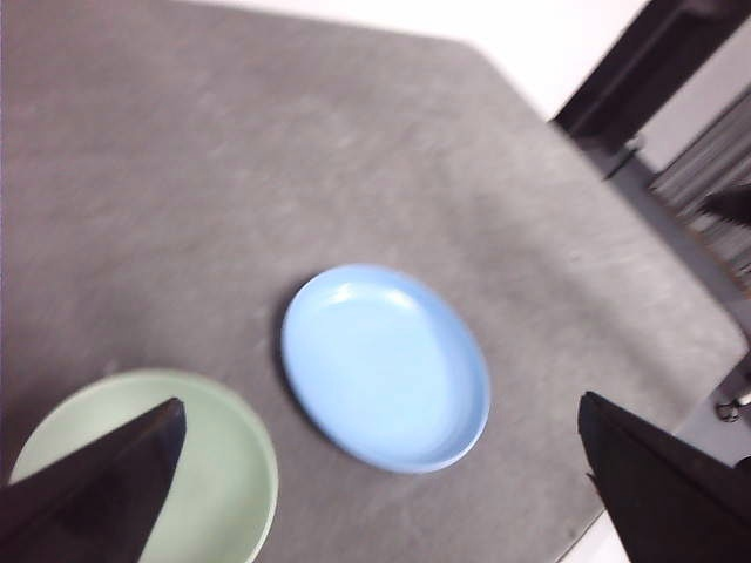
> If this photo were cut into a left photo and a right photo, which one, left or right, would the green bowl at (x=201, y=470) mostly be missing from?
Right
> If the green bowl at (x=201, y=470) were knocked straight sideways toward the farther of the photo's left and right edges, which edge would it head for, right or left?
Right
